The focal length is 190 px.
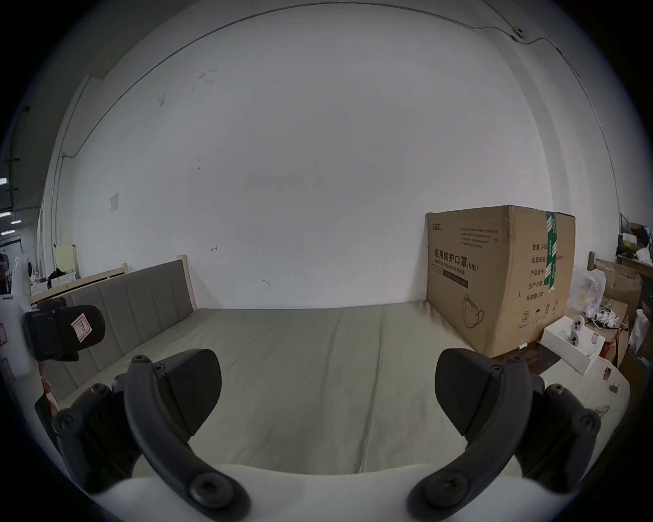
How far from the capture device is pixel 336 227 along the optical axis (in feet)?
3.295

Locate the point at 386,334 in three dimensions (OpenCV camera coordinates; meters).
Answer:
(0.243, 0.297, 0.724)

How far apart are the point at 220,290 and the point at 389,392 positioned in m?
1.112

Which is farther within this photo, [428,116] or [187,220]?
[187,220]

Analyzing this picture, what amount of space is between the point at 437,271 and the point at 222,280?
1253 mm

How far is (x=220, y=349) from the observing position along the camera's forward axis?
26.07 inches

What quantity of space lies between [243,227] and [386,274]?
2.785ft

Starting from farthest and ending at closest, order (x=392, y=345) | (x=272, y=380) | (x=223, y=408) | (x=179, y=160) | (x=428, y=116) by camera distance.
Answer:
(x=179, y=160)
(x=428, y=116)
(x=392, y=345)
(x=272, y=380)
(x=223, y=408)

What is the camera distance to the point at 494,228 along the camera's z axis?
1.449 ft

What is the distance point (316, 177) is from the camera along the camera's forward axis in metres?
0.964

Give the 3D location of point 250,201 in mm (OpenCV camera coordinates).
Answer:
(-428, -341, 1010)

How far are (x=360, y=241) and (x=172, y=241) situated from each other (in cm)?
128.4

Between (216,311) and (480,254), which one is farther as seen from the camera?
(216,311)

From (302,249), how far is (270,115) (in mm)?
842

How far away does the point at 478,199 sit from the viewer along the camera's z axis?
0.888m

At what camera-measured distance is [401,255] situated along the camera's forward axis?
100.4cm

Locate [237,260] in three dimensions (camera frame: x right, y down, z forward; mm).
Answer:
(-532, -7, 1077)

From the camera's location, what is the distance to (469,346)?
53.7cm

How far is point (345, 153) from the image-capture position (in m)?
0.929

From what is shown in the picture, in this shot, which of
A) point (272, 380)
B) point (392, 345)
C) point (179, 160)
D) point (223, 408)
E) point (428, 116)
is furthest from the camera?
point (179, 160)

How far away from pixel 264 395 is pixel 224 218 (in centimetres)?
97.6

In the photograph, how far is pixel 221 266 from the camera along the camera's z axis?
1093 mm

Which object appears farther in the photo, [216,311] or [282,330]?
[216,311]
